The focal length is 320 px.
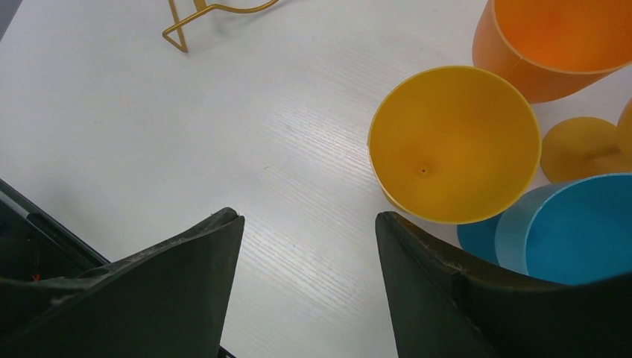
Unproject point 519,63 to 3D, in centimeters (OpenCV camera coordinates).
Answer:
(10.8, -6.0, 16.6)

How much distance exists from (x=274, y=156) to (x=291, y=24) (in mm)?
153

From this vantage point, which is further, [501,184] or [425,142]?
[425,142]

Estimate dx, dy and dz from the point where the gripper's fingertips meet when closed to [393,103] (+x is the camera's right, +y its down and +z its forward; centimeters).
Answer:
(4.7, -5.9, 2.9)

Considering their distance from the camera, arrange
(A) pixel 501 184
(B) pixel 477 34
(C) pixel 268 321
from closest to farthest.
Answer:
(A) pixel 501 184
(B) pixel 477 34
(C) pixel 268 321

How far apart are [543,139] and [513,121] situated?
0.568 ft

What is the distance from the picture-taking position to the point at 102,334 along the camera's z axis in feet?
0.185

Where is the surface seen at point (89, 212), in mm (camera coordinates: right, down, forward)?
(-282, 44, 401)

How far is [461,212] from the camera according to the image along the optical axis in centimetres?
17.8

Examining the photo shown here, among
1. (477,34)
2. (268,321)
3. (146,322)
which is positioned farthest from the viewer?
(268,321)

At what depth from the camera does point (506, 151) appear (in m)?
0.181

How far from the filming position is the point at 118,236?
0.388m

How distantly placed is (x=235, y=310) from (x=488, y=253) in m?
0.265

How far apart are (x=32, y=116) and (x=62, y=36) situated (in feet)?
0.383

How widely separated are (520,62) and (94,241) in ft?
1.523

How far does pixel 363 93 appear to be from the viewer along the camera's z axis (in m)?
0.344

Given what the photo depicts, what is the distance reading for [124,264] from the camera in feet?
0.263

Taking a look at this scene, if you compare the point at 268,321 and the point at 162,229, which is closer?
the point at 268,321

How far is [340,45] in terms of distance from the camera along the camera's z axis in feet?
1.162

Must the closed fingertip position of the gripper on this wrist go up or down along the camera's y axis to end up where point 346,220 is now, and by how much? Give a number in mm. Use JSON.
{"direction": "down", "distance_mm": 26}

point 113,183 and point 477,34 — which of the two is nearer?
point 477,34

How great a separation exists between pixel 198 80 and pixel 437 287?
1.244 feet

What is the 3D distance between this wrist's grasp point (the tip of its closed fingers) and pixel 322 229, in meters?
0.193

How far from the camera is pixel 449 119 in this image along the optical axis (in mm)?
199

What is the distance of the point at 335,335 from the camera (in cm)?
32.6

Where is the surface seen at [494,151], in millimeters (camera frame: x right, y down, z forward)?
(109, -15, 191)

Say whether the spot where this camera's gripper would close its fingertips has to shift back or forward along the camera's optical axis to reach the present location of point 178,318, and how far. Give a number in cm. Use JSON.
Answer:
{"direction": "back", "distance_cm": 6.7}
